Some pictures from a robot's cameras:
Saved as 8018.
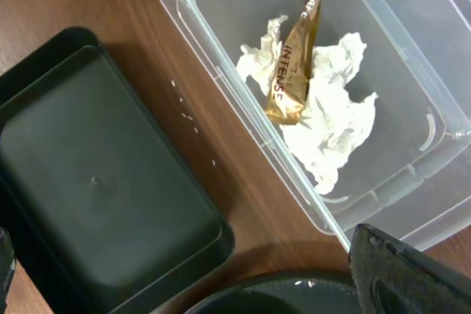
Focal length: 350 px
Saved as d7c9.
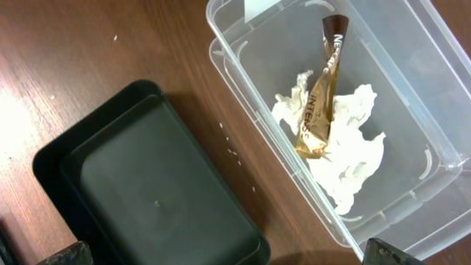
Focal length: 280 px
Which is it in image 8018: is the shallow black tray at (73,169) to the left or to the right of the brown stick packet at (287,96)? left
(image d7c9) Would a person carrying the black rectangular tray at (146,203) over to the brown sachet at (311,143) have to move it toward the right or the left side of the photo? right
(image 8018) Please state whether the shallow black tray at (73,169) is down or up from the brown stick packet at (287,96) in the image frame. down
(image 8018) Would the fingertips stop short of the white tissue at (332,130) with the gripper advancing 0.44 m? no
